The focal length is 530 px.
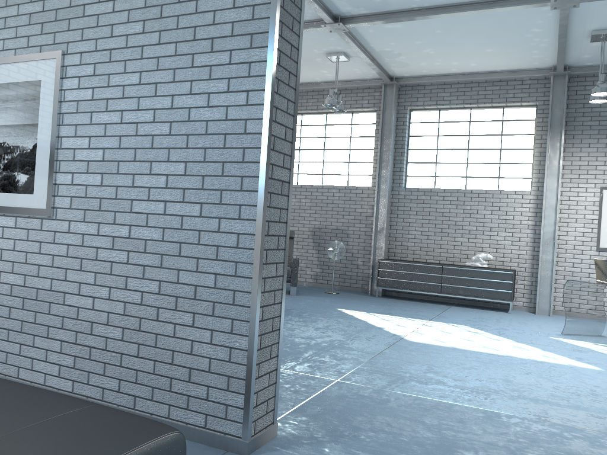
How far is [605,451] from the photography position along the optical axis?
2.95 metres

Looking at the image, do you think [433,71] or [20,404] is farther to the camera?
[433,71]

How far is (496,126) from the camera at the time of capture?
9.25 m

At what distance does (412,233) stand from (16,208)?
736 centimetres

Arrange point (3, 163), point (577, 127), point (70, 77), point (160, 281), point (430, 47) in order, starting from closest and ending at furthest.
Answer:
1. point (160, 281)
2. point (70, 77)
3. point (3, 163)
4. point (430, 47)
5. point (577, 127)

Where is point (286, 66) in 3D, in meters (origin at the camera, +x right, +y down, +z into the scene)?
(-0.09, -0.83, 2.72)

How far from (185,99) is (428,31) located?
18.1 ft

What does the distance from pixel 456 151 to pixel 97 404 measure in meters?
8.44

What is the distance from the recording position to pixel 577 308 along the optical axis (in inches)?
266

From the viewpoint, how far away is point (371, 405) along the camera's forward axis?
3458 mm

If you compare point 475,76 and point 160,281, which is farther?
point 475,76

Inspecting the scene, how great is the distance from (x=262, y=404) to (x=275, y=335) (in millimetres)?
359

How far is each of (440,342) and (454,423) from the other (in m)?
2.51

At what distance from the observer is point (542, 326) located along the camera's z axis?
7257 mm

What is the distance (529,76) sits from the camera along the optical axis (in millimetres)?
8634

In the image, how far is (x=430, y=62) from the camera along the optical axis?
865 centimetres

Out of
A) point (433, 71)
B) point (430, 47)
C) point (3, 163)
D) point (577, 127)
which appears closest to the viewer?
point (3, 163)

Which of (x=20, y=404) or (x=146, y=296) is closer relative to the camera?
(x=20, y=404)

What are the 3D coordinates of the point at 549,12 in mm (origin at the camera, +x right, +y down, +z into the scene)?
(3045, -2656, 6498)

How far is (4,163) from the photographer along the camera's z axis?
337 centimetres

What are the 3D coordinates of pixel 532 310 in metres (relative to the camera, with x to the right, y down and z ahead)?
(3.80, 1.37, 8.72)

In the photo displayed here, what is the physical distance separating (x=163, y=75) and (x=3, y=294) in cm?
178

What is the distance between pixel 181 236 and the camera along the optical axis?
2787 millimetres
